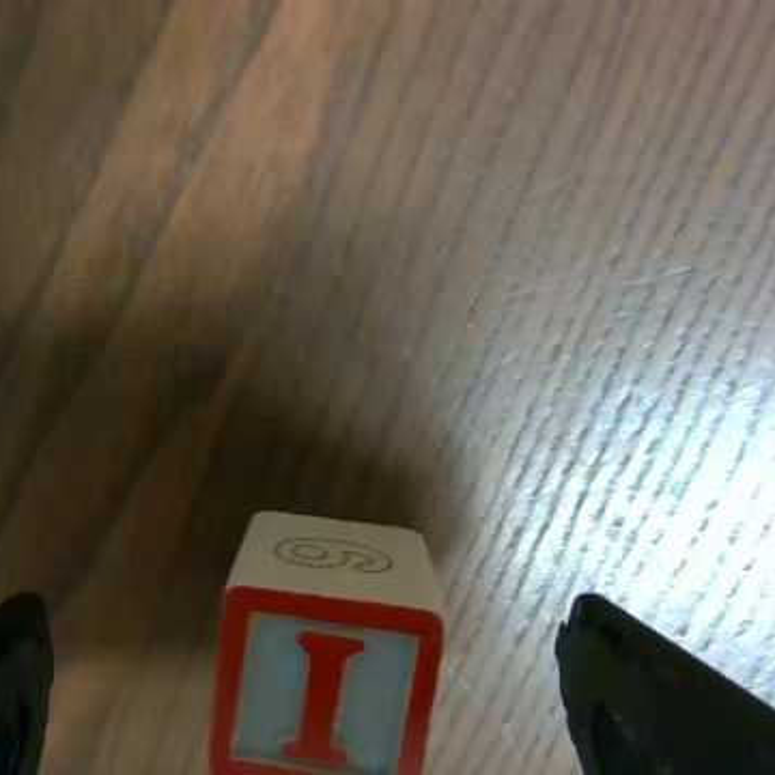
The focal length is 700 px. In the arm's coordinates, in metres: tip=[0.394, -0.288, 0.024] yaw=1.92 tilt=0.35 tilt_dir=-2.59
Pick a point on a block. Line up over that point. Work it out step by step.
Block: pixel (330, 631)
Going straight down, the gripper lands at: (292, 635)
Gap right in the picture ≈ 0.006 m
Gap up in the picture ≈ 0.002 m
Picture right, in the arm's axes = (cos(yaw), sin(yaw)) = (cos(1.92), sin(1.92)) = (-0.342, 0.940)
Picture up, in the arm's axes = (-sin(yaw), cos(yaw)) = (-0.940, -0.342)
Move = gap right · picture right + gap up · picture up = 0.006 · (-0.342, 0.940) + 0.002 · (-0.940, -0.342) = (-0.004, 0.005) m
Target = tip + move = (0.394, -0.288) + (-0.004, 0.005) = (0.390, -0.283) m
Distance to move = √((-0.004)² + 0.005²) = 0.006 m
Lined up before the move (within 0.02 m)? 0.006 < 0.02, so yes
